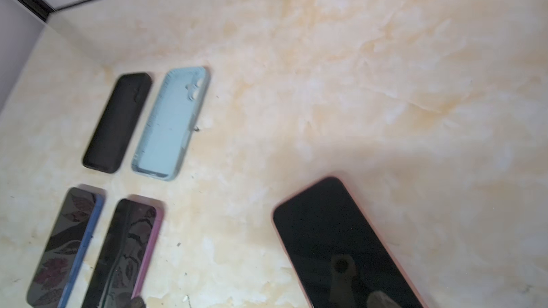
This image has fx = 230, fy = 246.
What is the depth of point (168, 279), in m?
0.240
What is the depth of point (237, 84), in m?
0.287
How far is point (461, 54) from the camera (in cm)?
20.6
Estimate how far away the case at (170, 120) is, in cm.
30.3
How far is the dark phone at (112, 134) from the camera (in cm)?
33.3
